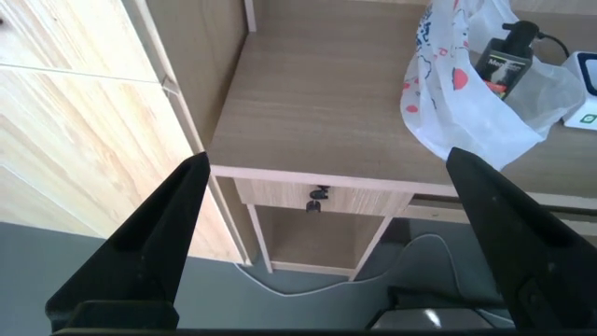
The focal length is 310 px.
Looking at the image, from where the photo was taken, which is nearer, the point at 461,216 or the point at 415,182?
the point at 415,182

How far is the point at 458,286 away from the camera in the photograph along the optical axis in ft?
3.296

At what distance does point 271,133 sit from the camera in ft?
1.532

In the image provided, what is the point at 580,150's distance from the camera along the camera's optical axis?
0.459 metres

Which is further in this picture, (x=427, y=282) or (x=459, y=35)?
(x=427, y=282)

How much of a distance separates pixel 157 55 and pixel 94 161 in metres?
0.313

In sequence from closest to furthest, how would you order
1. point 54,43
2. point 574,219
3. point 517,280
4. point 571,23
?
point 517,280 < point 54,43 < point 574,219 < point 571,23

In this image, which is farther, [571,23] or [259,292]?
[259,292]

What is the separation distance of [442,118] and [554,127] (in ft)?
0.705

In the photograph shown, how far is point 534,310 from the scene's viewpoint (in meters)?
0.083

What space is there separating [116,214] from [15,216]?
517mm

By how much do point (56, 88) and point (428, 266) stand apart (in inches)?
42.36

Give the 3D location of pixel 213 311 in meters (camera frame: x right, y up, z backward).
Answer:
(-0.258, -0.430, -0.975)

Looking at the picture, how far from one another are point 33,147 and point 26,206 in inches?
17.77

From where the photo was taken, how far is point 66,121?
0.468 metres

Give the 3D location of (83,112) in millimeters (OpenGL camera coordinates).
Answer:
(-302, 87, -443)

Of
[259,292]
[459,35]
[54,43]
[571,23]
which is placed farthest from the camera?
[259,292]

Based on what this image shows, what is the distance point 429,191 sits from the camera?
1.426 feet

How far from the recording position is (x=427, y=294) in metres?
0.989

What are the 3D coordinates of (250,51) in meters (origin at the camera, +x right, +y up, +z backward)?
(-0.084, 0.225, -0.575)

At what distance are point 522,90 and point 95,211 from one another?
0.941m

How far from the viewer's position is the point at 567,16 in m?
0.653

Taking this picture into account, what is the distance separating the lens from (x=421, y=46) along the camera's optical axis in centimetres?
47.9
